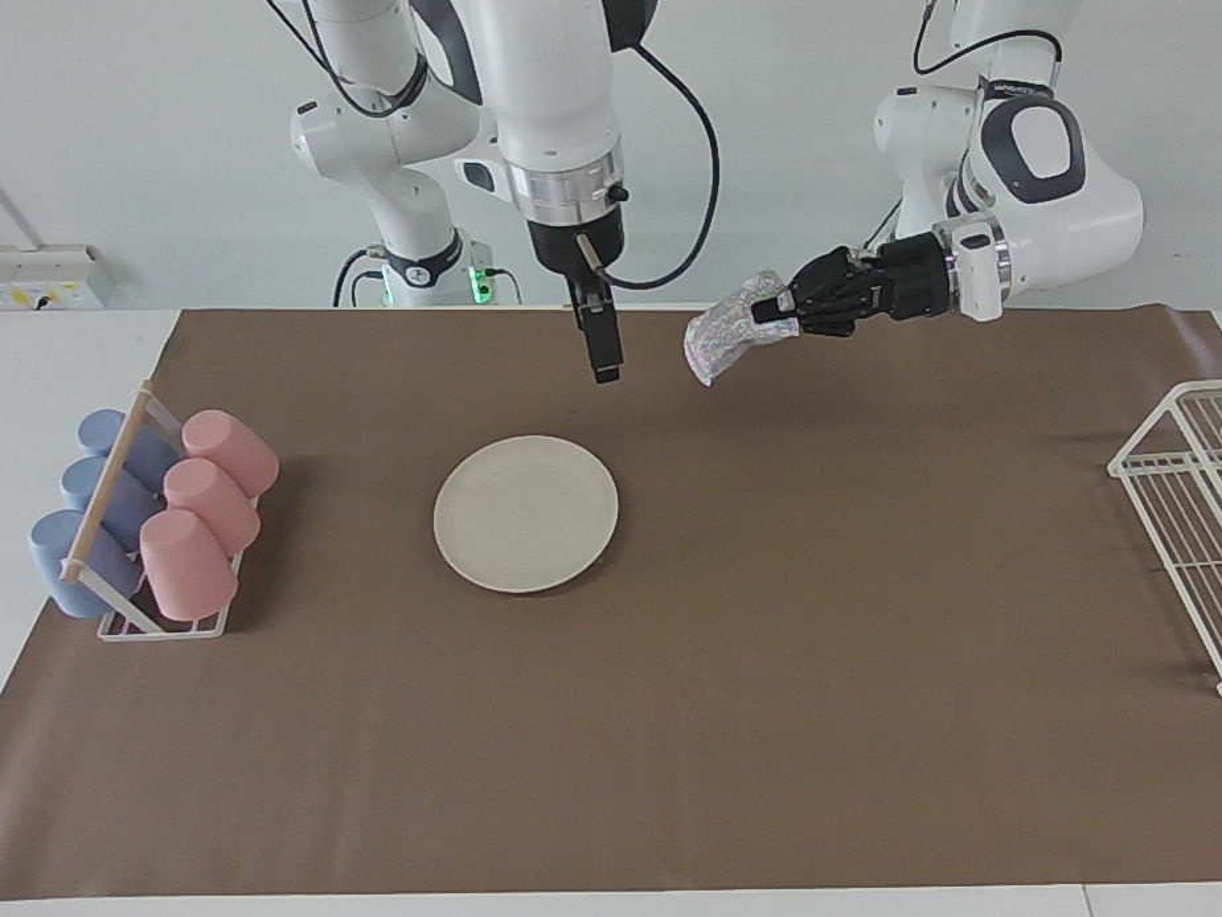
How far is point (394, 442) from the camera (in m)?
1.087
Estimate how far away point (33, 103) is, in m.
1.588
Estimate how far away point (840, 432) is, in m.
1.113
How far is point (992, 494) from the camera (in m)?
1.055
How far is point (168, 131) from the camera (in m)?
1.644
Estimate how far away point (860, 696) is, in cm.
90.0
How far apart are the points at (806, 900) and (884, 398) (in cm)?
65.5
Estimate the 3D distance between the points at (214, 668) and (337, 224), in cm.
124.8
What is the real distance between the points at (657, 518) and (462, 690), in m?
0.309
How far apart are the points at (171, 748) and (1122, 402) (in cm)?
125.9
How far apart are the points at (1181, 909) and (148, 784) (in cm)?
103.2
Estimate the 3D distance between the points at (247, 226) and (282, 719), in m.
1.372
